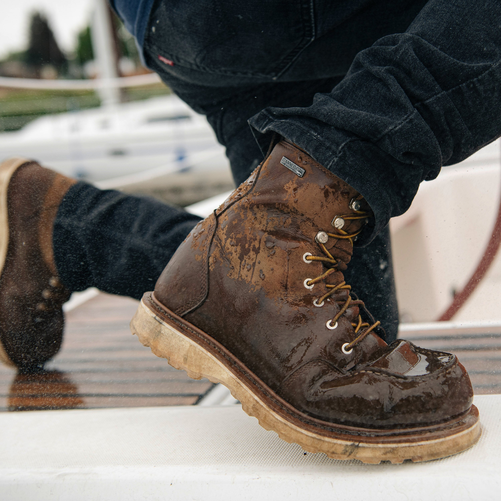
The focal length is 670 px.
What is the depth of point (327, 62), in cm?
69.6
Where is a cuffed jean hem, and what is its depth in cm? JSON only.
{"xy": [340, 164], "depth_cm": 54.5}
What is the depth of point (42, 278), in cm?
78.2
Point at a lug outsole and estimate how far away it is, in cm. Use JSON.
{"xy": [275, 421], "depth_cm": 55.8}
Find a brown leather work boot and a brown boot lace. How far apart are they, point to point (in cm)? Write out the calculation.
Brown leather work boot: at (301, 324), depth ≈ 57.1 cm
Brown boot lace: at (341, 285), depth ≈ 59.5 cm
Offset in the image plane ≈ 4.9 cm
Depth offset = 59.5 - 57.1 = 2.4 cm
Total distance = √(offset in the image plane² + depth offset²) = √(4.9² + 2.4²) = 5.5 cm
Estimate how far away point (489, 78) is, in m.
0.544
